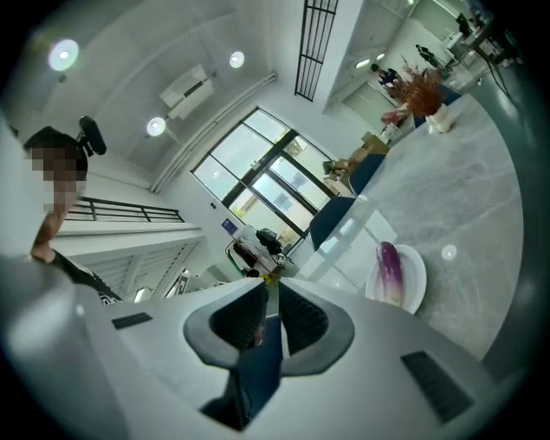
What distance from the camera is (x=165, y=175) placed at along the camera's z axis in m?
3.465

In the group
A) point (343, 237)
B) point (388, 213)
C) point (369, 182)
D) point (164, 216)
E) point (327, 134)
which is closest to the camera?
point (388, 213)

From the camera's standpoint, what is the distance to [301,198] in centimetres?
412.4

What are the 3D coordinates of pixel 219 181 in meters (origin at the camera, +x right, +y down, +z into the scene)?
(-1.883, -1.306, 4.141)

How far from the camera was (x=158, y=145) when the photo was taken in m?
3.219

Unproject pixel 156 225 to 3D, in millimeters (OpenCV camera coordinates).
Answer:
(-2447, 133, 2150)

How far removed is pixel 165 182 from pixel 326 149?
5.570m

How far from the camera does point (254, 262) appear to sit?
3.260m

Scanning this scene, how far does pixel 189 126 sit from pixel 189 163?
129.8cm

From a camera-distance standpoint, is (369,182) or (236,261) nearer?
(369,182)

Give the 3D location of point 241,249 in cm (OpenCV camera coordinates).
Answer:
(-85.5, 76.1, 322.4)

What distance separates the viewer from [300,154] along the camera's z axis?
13.646ft

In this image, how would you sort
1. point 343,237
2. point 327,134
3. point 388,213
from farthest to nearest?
1. point 327,134
2. point 343,237
3. point 388,213

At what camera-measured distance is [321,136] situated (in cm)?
387.4

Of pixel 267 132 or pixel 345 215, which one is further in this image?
pixel 267 132

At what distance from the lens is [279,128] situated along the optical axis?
13.714ft

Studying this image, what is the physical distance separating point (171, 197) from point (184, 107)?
2.975 meters

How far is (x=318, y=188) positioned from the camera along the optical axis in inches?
162.11

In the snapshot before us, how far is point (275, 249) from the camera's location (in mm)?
3236

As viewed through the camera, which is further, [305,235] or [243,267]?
[305,235]

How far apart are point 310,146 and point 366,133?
2.260 meters

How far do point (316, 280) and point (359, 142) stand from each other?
17.357 feet

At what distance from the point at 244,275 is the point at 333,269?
310.9cm
